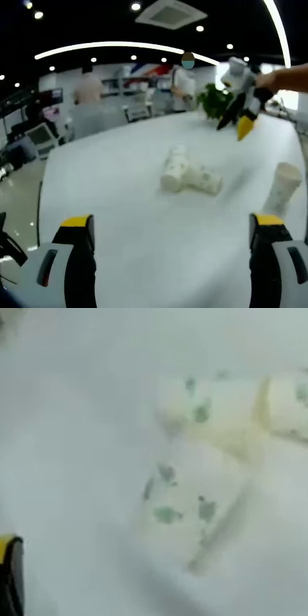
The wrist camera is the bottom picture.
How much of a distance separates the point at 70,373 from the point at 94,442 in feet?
0.348

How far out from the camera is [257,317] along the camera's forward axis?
314 mm

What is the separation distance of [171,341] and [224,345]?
61mm

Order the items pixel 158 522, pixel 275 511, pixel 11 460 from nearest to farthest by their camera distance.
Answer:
pixel 158 522, pixel 275 511, pixel 11 460

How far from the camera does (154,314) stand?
1.186 feet

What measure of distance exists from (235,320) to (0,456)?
320mm

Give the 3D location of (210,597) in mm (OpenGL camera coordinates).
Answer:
(40, -109, -232)

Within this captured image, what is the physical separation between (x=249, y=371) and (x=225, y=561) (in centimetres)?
18.2

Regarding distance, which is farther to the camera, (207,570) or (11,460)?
(11,460)

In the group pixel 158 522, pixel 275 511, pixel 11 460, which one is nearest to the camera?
pixel 158 522

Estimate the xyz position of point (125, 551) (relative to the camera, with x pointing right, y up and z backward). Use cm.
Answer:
(-2.6, -7.8, -26.7)

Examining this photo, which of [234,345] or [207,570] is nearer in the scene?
[207,570]

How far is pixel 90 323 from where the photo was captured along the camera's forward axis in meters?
0.391

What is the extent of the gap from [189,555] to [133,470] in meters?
0.113

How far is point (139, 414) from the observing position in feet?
1.023

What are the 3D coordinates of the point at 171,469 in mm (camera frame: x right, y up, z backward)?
(12, -5, -211)

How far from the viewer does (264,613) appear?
0.702 feet

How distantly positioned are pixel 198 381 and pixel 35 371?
0.252m

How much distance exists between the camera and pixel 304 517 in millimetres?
230

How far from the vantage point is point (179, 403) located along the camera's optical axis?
0.790 feet

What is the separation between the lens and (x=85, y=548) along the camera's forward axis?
0.278 meters

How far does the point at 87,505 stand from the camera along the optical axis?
293 mm
